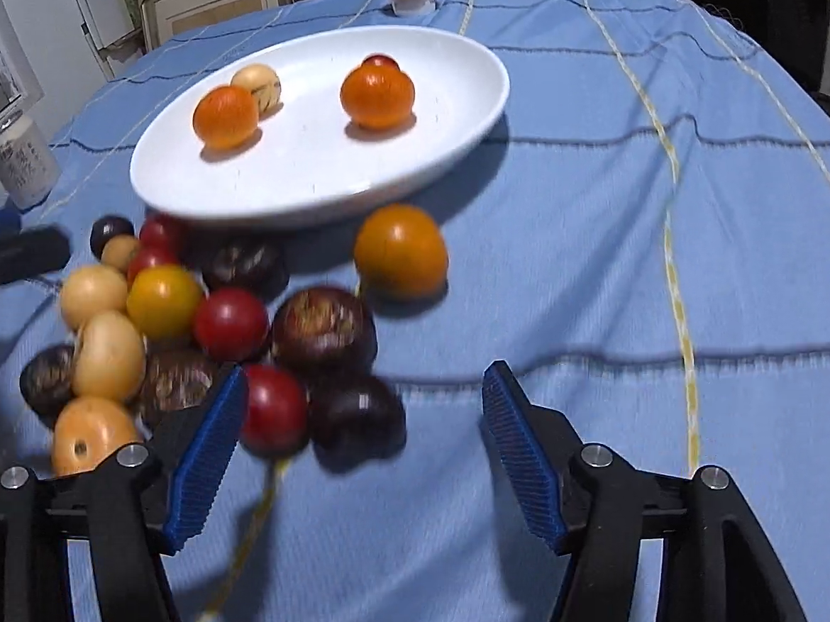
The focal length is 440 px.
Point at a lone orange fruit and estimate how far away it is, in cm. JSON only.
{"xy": [401, 250], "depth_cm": 16.8}
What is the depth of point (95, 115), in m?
0.46
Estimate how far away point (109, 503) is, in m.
0.06
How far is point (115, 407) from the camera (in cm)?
14.5
